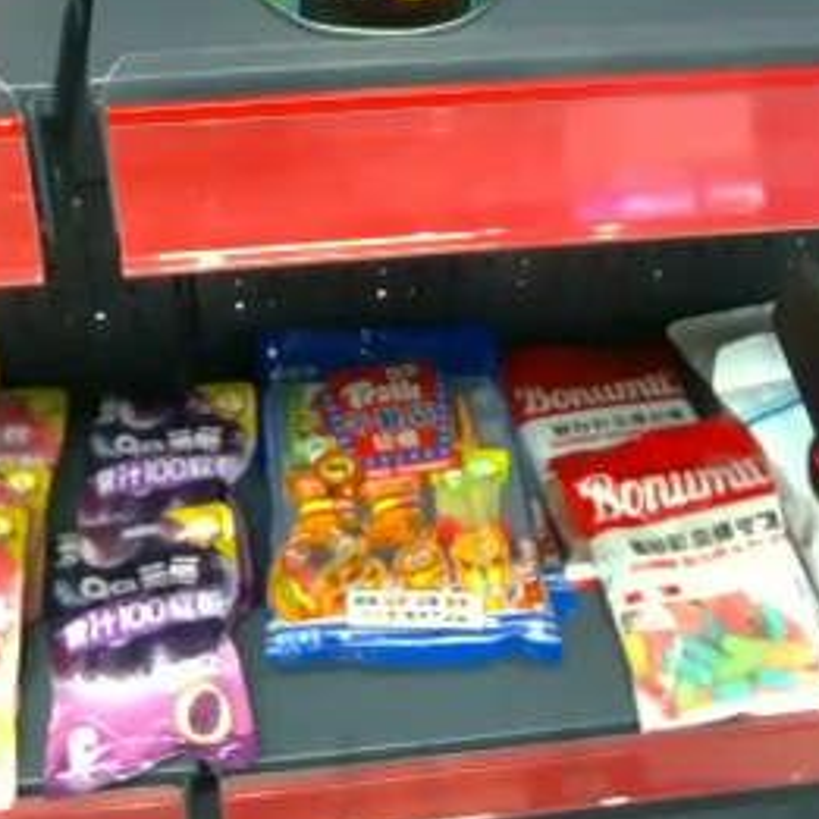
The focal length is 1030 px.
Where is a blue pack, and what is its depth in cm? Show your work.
Position in the image: (406, 572)
Opposite edges: (274, 499), (528, 494)
Apparent size = √((528 − 274)² + (499 − 494)²) = 254 px
Physical size ≈ 15.3 cm
Depth = focal length × physical size / apparent size = 1030 × 15.3 / 254 = 62.0 cm
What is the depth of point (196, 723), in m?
0.536
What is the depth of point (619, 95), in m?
0.240
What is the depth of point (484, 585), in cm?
57.3
